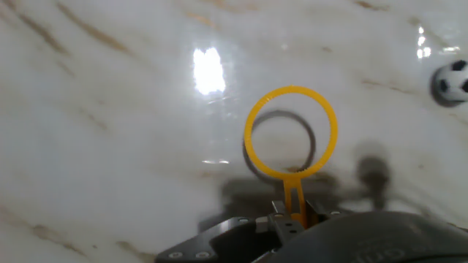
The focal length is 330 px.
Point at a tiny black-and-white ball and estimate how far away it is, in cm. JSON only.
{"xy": [450, 79], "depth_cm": 25.2}
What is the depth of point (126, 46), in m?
0.266
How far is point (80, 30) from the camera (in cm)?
26.4
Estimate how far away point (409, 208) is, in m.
0.281
